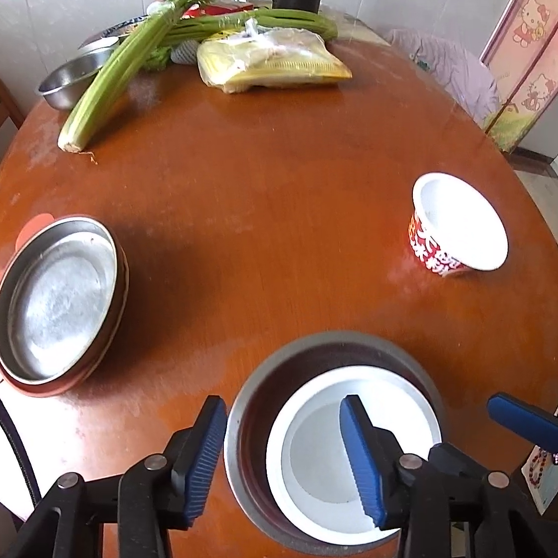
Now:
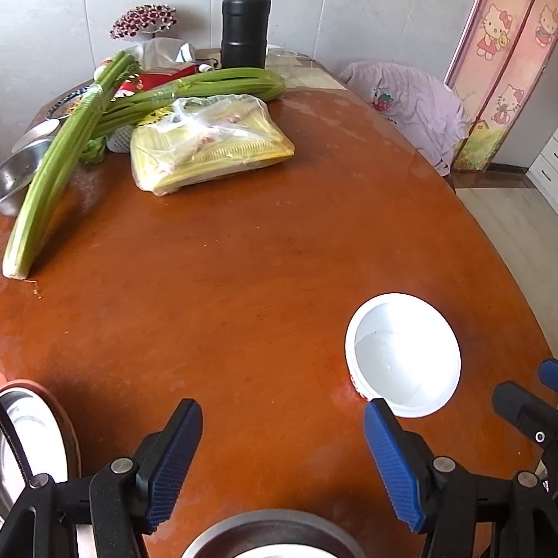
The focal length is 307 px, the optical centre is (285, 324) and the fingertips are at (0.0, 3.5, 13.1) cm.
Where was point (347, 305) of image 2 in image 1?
[400, 188]
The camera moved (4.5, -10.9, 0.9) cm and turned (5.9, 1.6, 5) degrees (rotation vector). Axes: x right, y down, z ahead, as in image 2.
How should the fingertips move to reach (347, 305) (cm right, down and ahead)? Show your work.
Same point in image 1: (400, 188)
Lens distortion: too large to triangulate
Depth ≈ 31.1 cm
Right of the camera = (x - centre x) * depth / focal length = (347 - 285) * 31.1 / 307 = 6.3 cm
Down from the camera = (y - centre y) * depth / focal length = (305 - 324) * 31.1 / 307 = -1.9 cm
From the fingertips = (right, down, depth) - fingertips = (6.3, -1.9, 31.1) - (0.0, 3.5, 13.1) = (6.3, -5.4, 18.0) cm
Between the fingers? no
